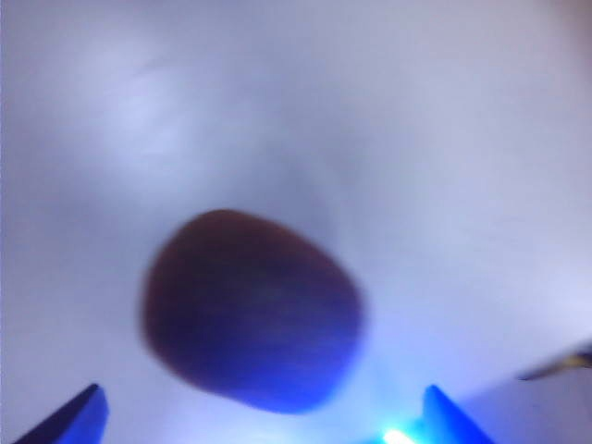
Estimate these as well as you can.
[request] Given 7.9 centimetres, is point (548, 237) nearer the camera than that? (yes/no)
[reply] no
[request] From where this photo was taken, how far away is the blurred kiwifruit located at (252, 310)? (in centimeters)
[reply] 16.6
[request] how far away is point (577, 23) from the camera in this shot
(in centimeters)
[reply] 20.0
